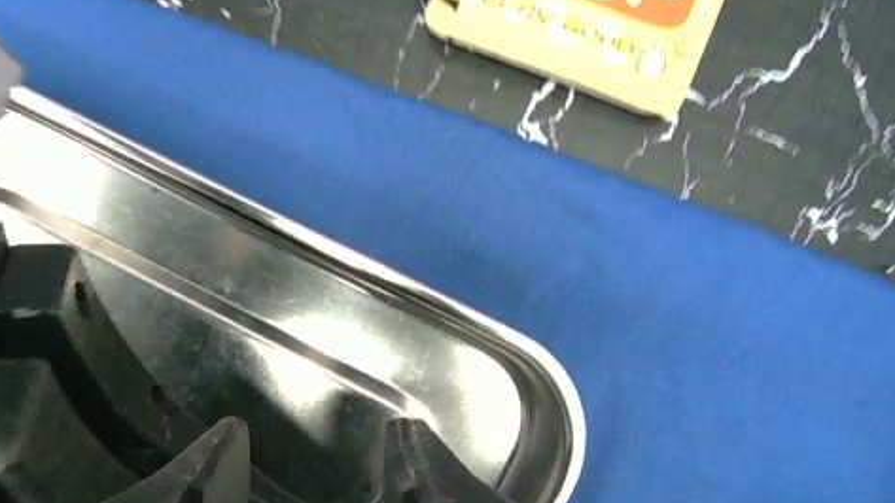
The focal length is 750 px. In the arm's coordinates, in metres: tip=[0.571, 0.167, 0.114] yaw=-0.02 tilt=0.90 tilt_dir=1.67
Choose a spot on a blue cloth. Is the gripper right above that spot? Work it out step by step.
Blue cloth: pixel (767, 386)
Going straight down, the gripper lands at: (360, 402)
Gap right in the image ≈ 0.121 m
Gap up in the image ≈ 0.006 m
Image right, in the arm's axes = (cos(yaw), sin(yaw)) = (cos(-0.02), sin(-0.02)) = (1.000, -0.020)
Image up, in the arm's axes = (-sin(yaw), cos(yaw)) = (0.020, 1.000)
Move = gap right · image right + gap up · image up = 0.121 · (1.000, -0.020) + 0.006 · (0.020, 1.000) = (0.121, 0.004) m
New position = tip + move = (0.571, 0.167) + (0.121, 0.004) = (0.692, 0.171) m
Length of the move = √(0.121² + 0.004²) = 0.121 m
Lined up (within 0.02 m)? 0.121 ≥ 0.02, so no
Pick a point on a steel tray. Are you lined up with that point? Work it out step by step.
Steel tray: pixel (226, 294)
Going straight down, the gripper lands at: (360, 402)
Gap right in the image ≈ -0.043 m
Gap up in the image ≈ 0.034 m
Image right, in the arm's axes = (cos(yaw), sin(yaw)) = (cos(-0.02), sin(-0.02)) = (1.000, -0.020)
Image up, in the arm's axes = (-sin(yaw), cos(yaw)) = (0.020, 1.000)
Move = gap right · image right + gap up · image up = -0.043 · (1.000, -0.020) + 0.034 · (0.020, 1.000) = (-0.042, 0.035) m
New position = tip + move = (0.571, 0.167) + (-0.042, 0.035) = (0.529, 0.202) m
Length of the move = √((-0.042)² + 0.035²) = 0.055 m
Lined up (within 0.02 m)? 0.055 ≥ 0.02, so no
